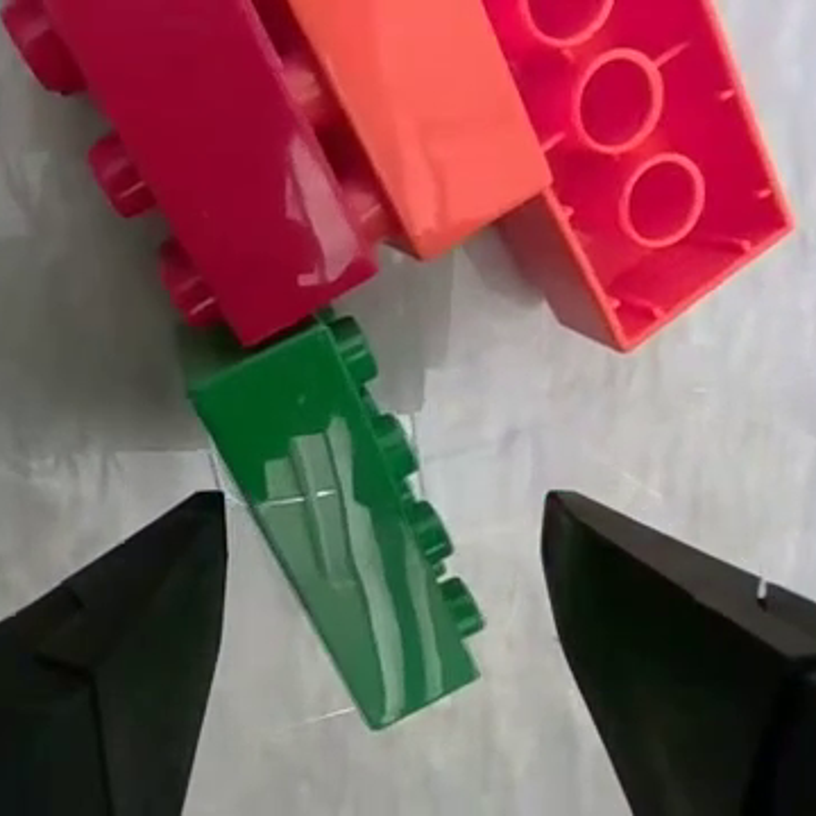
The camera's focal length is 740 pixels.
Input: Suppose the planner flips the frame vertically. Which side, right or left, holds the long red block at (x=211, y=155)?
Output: left
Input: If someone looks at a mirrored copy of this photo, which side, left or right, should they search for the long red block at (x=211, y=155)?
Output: right
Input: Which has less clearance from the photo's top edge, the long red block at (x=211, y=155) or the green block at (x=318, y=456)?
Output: the long red block
